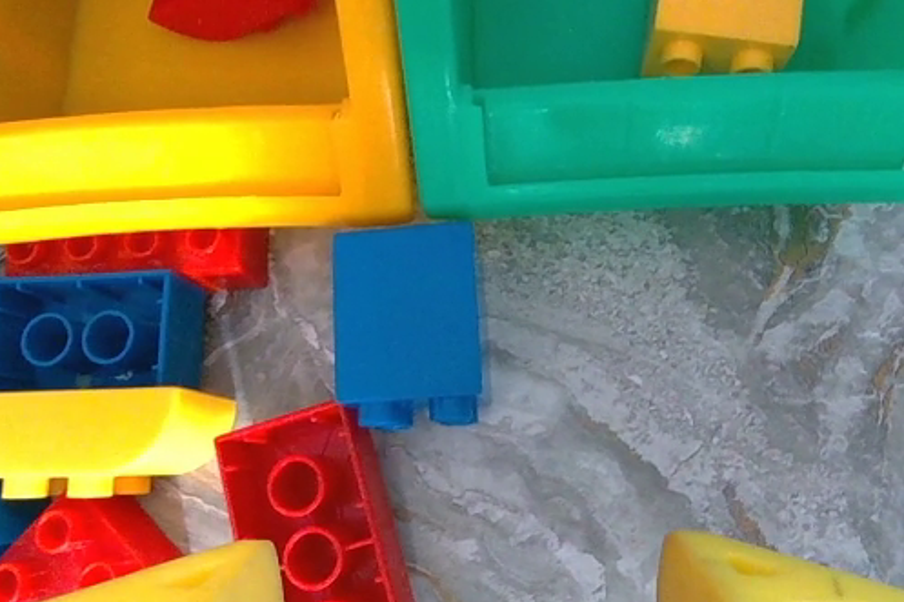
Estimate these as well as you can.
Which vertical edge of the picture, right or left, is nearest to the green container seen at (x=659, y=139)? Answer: right
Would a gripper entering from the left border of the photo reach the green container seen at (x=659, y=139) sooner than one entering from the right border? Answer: no
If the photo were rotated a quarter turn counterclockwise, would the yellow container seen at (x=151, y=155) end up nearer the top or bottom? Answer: bottom
